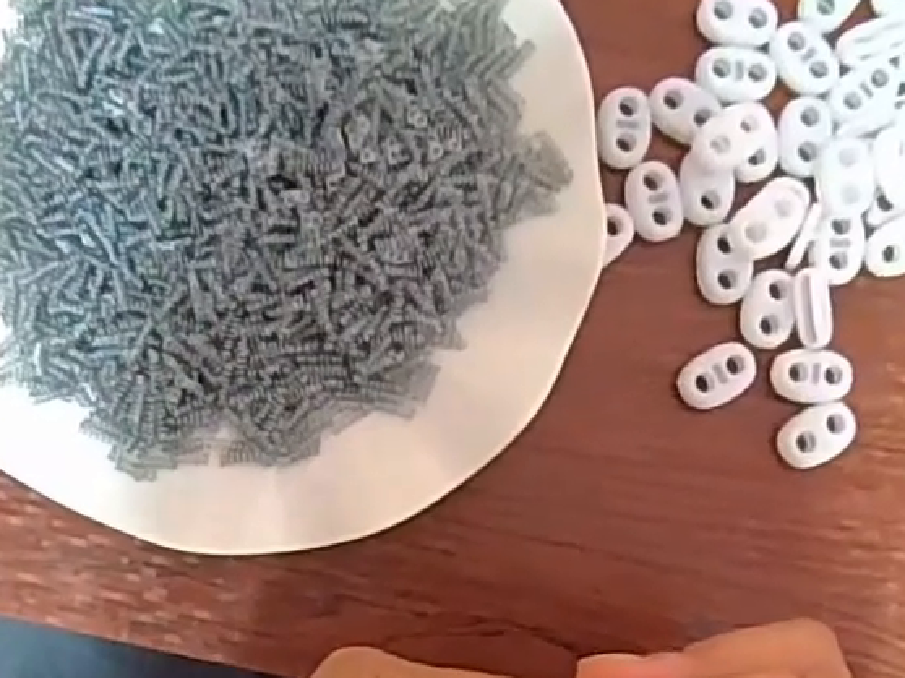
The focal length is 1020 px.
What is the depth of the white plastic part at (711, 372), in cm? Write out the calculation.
Opposite edges: (679, 397), (754, 355)
True size ~ 2.5 cm
Size in pixels = sqrt((754 - 679)**2 + (397 - 355)**2) = 86 px
Depth = focal length * true size / size in pixels = 1020 * 2.5 / 86 = 29.7 cm
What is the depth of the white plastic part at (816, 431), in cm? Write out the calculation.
Opposite edges: (776, 437), (855, 436)
True size ~ 2.3 cm
Size in pixels = sqrt((855 - 776)**2 + (437 - 436)**2) = 79 px
Depth = focal length * true size / size in pixels = 1020 * 2.3 / 79 = 29.7 cm
